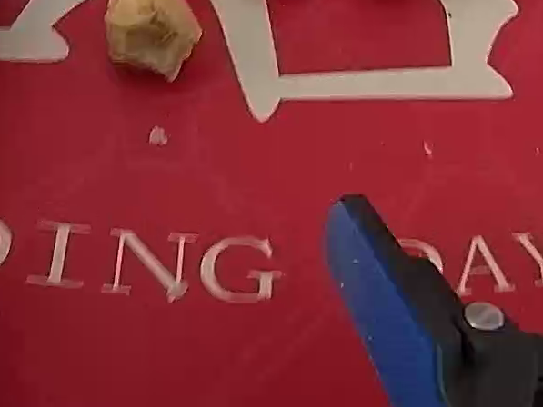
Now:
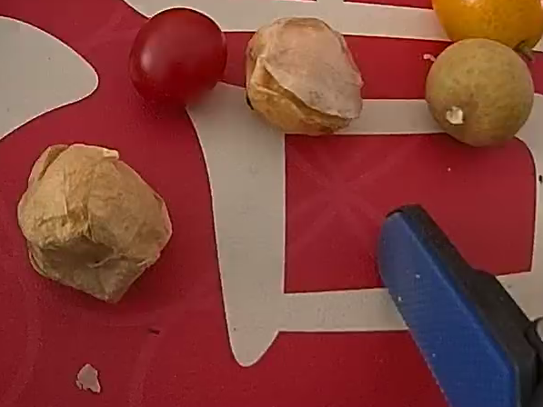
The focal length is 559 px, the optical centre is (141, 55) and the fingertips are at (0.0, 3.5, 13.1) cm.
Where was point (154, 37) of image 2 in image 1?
out of view
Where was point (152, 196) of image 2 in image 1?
[188, 9]
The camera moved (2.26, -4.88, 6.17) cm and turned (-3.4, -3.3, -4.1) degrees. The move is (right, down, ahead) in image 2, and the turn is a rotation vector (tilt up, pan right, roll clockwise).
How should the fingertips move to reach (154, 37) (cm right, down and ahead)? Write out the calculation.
Same point in image 1: out of view, so can't triangulate
Depth by eye ≈ 12.2 cm
Right of the camera = (x - centre x) · depth / focal length = (154 - 141) · 12.2 / 559 = 0.3 cm
Down from the camera = (y - centre y) · depth / focal length = (37 - 55) · 12.2 / 559 = -0.4 cm
Offset = (right, down, depth) - fingertips = (0.3, -0.4, 12.2) - (0.0, 3.5, 13.1) = (0.3, -3.9, -0.9) cm
Between the fingers? no
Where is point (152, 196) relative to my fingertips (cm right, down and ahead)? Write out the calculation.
Same point in image 1: (188, 9)
Lens distortion: small
Without the rotation = (188, 9) rotated by (3.4, 3.3, 4.1) degrees = (225, -20)
Parallax in y = -20 - 196 = -216 px
Pixels from centre = -20 - 55 = -75 px
Depth = (focal length · move down - pixels from centre · move ahead) / parallax = (559 · (-4.88) - (-75) · 6.17) / (-216) = (-2727.92 - (-462.75)) / (-216) = -2265.17 / (-216) = 10.5 cm
Right of the camera = (x - centre x) · depth / focal length = (152 - 141) · 10.5 / 559 = 0.2 cm
Down from the camera = (y - centre y) · depth / focal length = (196 - 55) · 10.5 / 559 = 2.6 cm
Offset = (right, down, depth) - fingertips = (0.2, 2.6, 10.5) - (0.0, 3.5, 13.1) = (0.2, -0.9, -2.6) cm
Between the fingers? maybe
